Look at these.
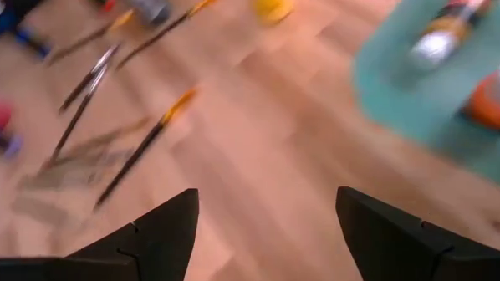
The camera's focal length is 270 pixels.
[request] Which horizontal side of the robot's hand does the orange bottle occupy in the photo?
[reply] right
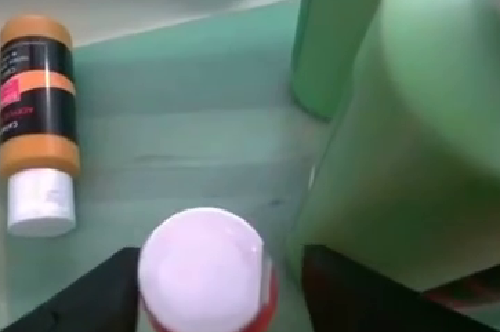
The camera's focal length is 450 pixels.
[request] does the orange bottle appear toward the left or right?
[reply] left
